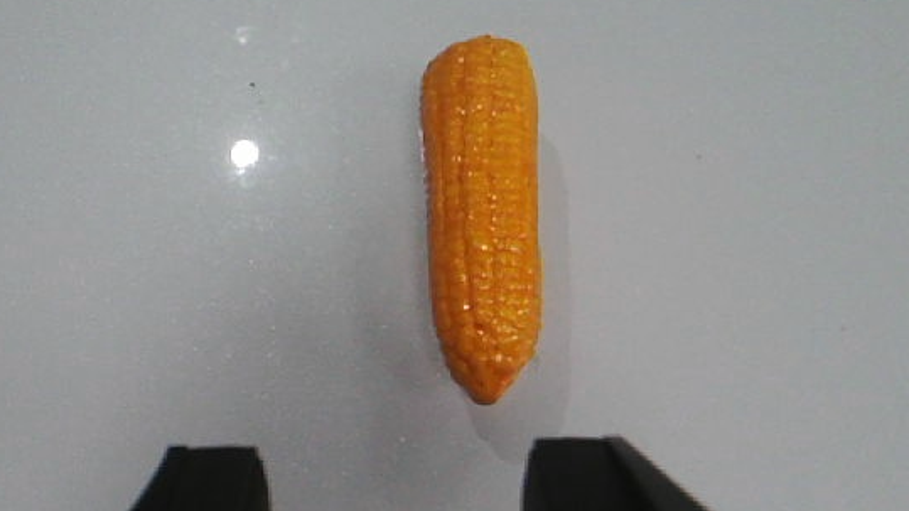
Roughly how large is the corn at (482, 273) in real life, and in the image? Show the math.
True size ≈ 13.2 cm
Opposite edges: (478, 38), (485, 404)
Size in the image = √((485 − 478)² + (404 − 38)²) = 366 px
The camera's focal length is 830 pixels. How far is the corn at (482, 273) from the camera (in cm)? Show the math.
Depth = focal length × true size ÷ size in the image = 830 × 13.2 ÷ 366 = 29.9 cm
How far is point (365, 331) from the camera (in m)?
0.313
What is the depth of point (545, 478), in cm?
10.2
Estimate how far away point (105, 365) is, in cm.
31.7
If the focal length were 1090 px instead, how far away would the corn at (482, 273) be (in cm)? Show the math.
Depth = focal length × true size ÷ size in the image = 1090 × 13.2 ÷ 366 = 39.3 cm
